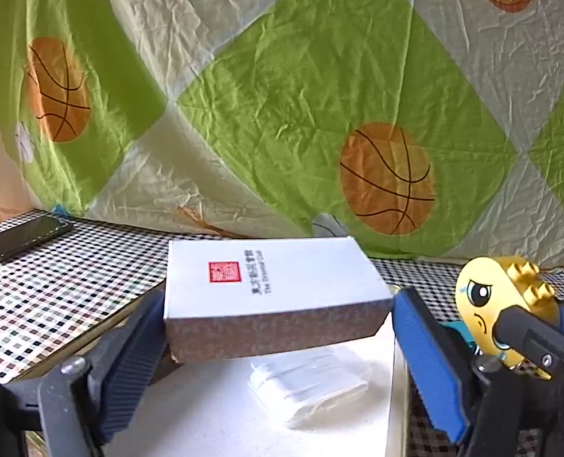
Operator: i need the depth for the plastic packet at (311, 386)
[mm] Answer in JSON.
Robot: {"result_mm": 226}
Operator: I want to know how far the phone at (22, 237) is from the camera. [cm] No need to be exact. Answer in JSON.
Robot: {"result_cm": 39}
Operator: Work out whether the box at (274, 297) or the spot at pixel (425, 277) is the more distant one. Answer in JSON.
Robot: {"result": "spot at pixel (425, 277)"}
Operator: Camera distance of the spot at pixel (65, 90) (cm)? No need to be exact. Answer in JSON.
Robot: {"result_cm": 43}
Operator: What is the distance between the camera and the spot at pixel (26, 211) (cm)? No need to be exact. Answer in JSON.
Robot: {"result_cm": 50}
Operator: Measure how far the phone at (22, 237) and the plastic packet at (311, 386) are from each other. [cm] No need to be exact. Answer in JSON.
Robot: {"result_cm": 42}
